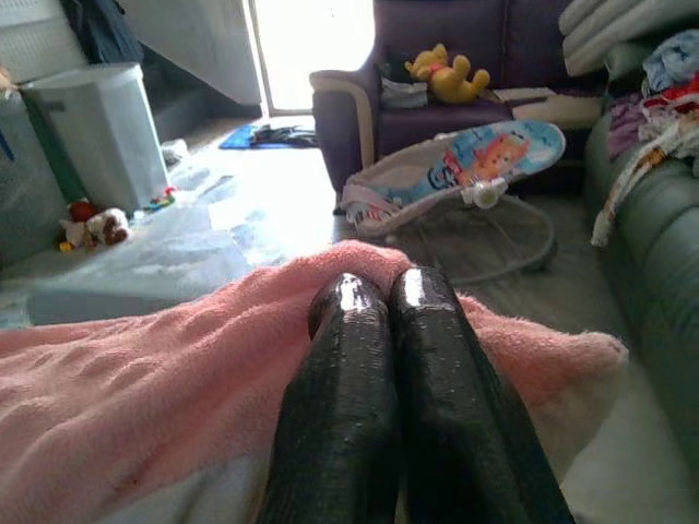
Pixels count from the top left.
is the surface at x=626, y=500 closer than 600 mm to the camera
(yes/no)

no

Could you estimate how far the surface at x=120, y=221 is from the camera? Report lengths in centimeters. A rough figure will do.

Maybe 168 cm.

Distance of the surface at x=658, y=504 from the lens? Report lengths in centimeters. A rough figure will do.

The camera is 82 cm from the surface at x=658, y=504.

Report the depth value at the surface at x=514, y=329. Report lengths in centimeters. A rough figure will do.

10 cm or so.

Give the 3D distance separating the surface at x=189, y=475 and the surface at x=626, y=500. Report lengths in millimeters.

Close to 1007 mm.

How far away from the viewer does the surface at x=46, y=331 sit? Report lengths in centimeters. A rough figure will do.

Estimated at 19 cm.

